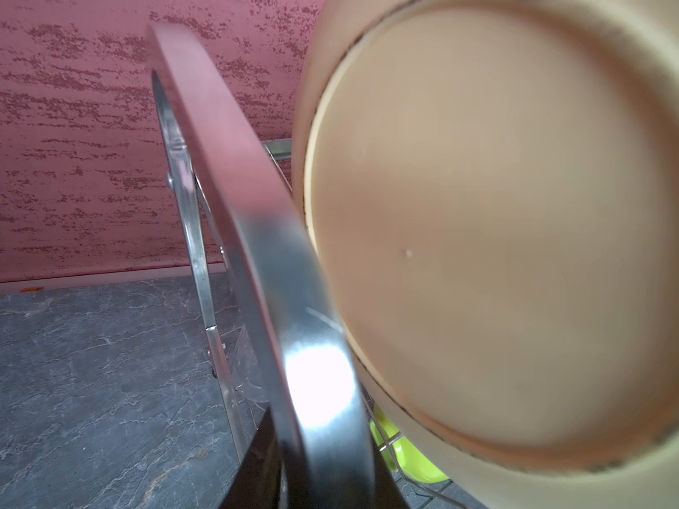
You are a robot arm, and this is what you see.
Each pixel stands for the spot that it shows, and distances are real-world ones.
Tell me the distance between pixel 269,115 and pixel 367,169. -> 12.4 in.
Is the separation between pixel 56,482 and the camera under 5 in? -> No.
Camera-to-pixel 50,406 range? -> 12.6 in.
